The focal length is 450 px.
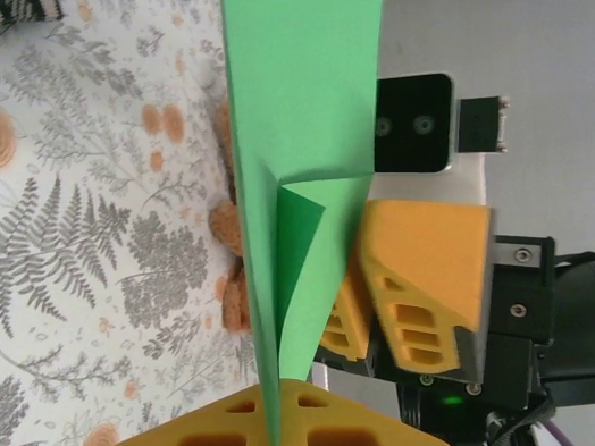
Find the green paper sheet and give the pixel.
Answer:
(301, 92)

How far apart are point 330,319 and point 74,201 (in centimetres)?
24.6

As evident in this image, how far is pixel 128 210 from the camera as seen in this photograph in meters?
0.37

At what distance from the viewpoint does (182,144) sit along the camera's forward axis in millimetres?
463

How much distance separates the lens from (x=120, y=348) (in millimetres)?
351

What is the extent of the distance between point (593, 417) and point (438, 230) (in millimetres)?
623

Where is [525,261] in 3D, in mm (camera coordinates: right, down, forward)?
(85, 15, 173)

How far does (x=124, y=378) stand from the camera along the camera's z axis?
0.35 m

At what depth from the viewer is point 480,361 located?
0.13 metres

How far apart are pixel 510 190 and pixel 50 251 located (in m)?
0.62

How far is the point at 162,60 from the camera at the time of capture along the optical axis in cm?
43.5

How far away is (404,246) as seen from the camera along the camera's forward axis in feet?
0.37

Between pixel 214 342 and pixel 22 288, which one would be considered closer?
pixel 22 288

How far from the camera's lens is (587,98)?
25.82 inches

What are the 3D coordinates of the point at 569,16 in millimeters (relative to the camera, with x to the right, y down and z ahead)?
(385, -293, 666)

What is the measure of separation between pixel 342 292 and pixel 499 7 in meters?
0.72

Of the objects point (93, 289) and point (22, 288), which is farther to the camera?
point (93, 289)

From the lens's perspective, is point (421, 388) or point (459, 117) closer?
point (421, 388)
